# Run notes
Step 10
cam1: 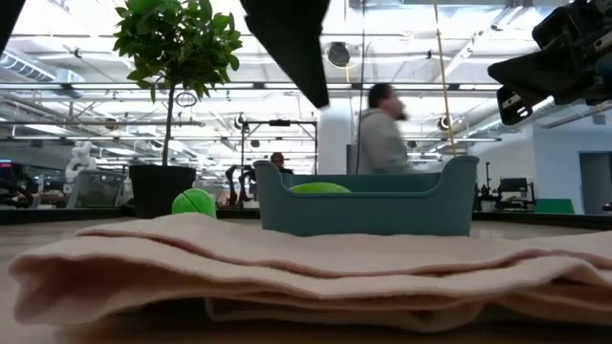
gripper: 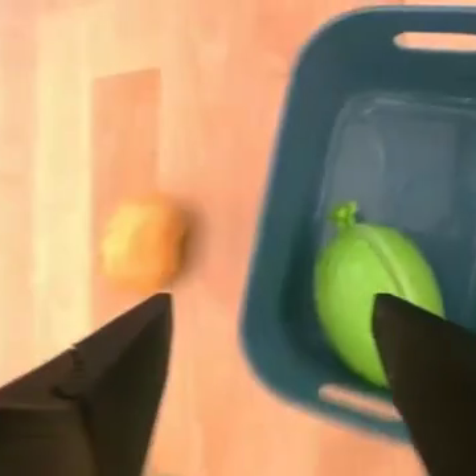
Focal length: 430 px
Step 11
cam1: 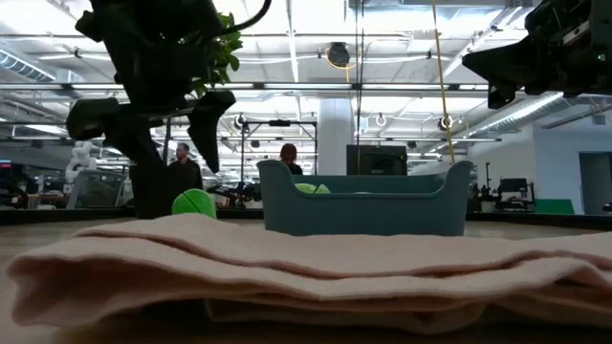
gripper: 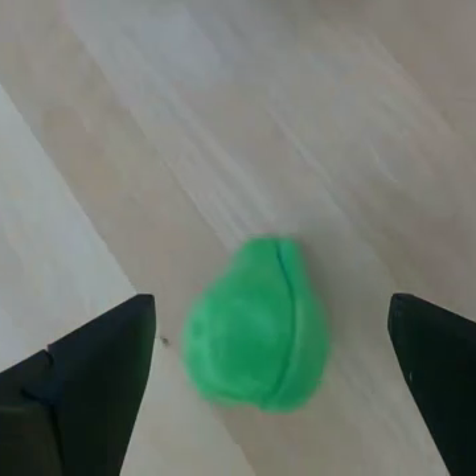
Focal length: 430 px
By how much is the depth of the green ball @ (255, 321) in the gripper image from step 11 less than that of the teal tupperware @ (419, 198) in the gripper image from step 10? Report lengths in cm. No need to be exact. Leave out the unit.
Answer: 7
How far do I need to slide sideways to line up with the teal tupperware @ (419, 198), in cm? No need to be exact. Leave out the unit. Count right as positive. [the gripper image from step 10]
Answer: 7
